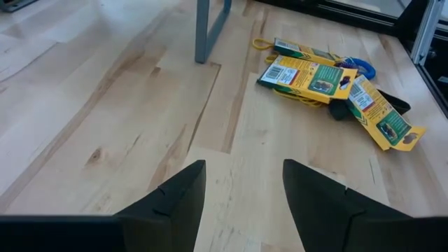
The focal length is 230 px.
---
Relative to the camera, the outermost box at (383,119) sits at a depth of 292 mm.
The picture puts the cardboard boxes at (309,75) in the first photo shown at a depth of 312 mm.
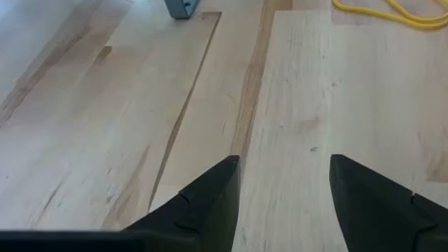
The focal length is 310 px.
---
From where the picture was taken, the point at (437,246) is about 50 mm away.
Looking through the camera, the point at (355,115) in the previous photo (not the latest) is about 290 mm away.
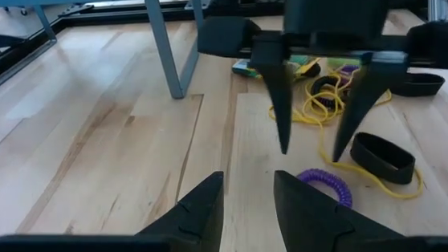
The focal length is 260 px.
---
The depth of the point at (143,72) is 398 mm.
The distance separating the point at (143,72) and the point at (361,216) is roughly 382 mm.
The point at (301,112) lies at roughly 294 mm from the camera.
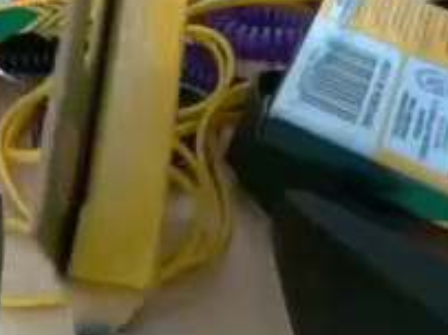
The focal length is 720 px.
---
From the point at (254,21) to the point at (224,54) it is 18 mm.
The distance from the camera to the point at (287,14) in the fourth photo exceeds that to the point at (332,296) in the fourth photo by 122 mm.
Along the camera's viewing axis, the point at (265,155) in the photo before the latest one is 252 mm out.
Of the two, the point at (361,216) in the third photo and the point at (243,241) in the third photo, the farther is the point at (243,241) in the third photo.
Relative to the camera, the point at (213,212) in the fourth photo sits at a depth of 188 mm.
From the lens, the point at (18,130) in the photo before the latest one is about 315 mm away.
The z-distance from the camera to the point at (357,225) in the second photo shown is 81 mm.
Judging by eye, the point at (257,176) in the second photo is 157 mm from the camera.
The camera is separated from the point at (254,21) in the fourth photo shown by 215 mm.
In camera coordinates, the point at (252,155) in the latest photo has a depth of 178 mm.
